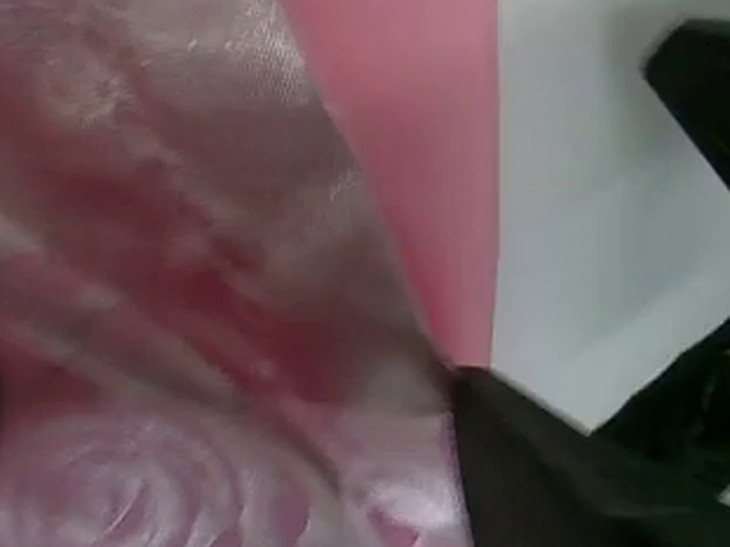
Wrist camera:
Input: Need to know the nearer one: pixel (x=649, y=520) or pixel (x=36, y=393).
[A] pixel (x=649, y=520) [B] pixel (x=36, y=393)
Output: A
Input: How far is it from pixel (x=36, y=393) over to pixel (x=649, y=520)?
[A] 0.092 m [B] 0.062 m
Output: A
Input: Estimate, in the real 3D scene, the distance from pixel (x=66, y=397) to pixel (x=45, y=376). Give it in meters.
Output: 0.005 m
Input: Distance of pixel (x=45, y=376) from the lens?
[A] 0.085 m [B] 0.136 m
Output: B
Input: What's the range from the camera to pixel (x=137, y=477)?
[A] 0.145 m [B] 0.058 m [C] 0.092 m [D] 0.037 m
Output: A
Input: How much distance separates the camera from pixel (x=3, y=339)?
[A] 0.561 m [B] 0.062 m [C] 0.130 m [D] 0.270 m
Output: C
